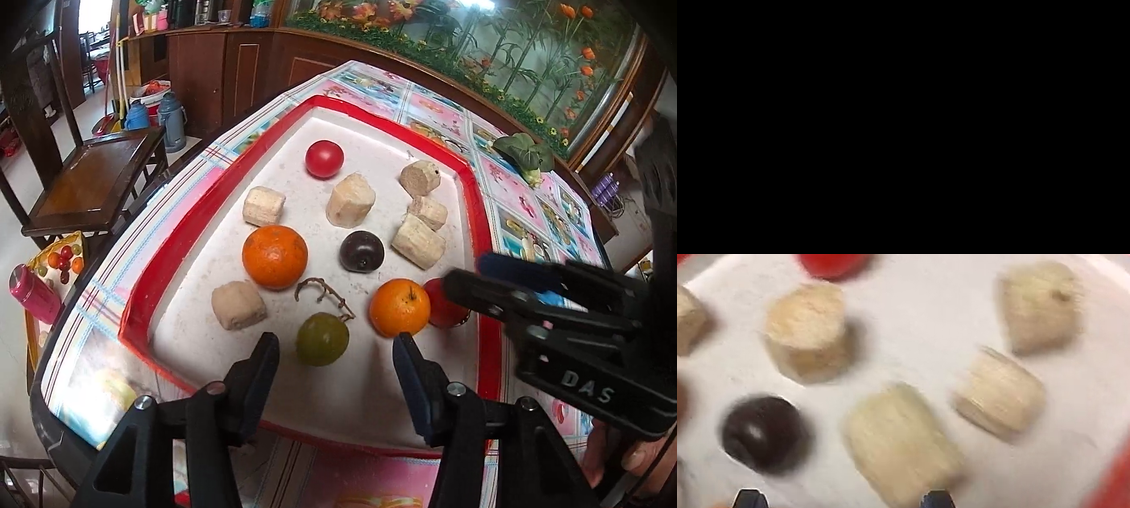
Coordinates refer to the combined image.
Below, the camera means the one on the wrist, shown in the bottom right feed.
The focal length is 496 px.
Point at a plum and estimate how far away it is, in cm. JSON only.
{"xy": [764, 432], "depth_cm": 15.3}
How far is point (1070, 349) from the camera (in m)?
0.186
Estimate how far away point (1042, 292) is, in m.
0.161
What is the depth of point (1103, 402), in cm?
17.2
